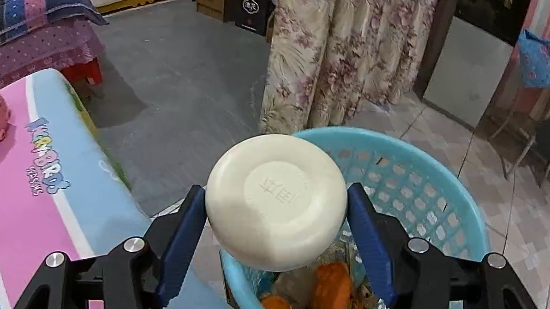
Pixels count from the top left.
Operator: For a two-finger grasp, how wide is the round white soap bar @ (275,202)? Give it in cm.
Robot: 5.6
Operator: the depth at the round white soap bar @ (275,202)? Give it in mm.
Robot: 106
